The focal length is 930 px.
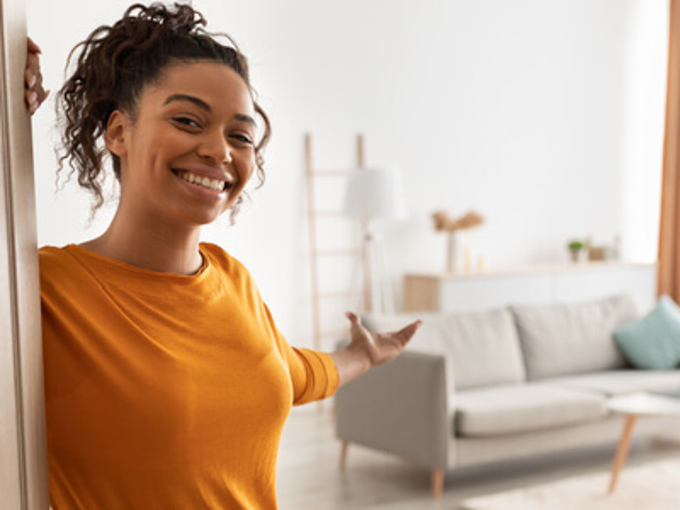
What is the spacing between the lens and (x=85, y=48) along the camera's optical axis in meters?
1.26

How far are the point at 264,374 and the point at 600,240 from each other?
6.71 meters

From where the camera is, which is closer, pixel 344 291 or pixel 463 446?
pixel 463 446

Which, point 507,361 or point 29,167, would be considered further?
point 507,361

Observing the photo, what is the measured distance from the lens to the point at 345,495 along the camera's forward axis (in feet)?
13.5

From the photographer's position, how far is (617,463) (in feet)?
13.5

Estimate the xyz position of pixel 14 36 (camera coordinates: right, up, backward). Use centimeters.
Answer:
(-32, 21, -88)

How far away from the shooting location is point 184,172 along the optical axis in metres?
1.16

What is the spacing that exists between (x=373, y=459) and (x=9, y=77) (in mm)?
4071

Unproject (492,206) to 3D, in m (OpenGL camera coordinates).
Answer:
(1.12, 0.36, -6.95)

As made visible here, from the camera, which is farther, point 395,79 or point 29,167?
point 395,79

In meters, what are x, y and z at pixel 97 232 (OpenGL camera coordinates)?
(-0.53, 0.05, -2.02)

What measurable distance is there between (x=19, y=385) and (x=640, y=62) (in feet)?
24.3

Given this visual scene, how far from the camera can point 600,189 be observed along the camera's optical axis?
7.54 metres

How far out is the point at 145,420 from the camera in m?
1.09

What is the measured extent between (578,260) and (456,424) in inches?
130

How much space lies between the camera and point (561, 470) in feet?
15.1

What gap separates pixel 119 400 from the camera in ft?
3.52

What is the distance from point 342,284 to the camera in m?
6.16

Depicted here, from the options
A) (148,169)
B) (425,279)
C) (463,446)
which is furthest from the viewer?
(425,279)

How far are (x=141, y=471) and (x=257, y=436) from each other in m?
0.18

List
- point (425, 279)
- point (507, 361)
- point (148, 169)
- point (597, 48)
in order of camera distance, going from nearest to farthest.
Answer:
point (148, 169) → point (507, 361) → point (425, 279) → point (597, 48)

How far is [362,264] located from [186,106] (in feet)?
16.6
